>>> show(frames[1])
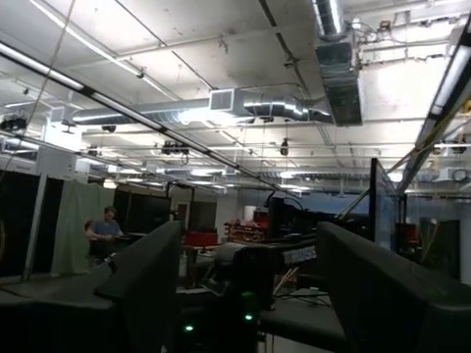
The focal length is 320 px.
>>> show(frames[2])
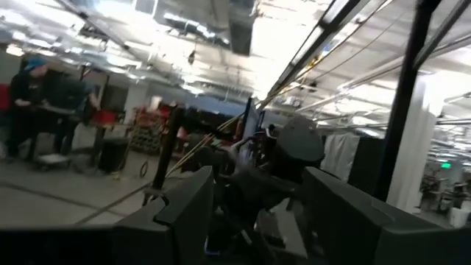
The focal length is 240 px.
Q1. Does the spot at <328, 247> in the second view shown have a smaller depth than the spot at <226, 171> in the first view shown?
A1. yes

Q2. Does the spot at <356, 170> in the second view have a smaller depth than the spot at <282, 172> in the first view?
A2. yes

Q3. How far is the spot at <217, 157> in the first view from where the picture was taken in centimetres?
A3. 491

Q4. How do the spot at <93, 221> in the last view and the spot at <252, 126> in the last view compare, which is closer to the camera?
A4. spot at <252, 126> in the last view

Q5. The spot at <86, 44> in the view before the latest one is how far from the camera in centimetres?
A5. 304

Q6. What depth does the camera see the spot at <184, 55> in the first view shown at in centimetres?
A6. 319

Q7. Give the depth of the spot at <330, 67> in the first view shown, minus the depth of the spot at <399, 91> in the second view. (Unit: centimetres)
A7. 200

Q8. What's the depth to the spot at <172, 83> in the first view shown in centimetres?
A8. 373

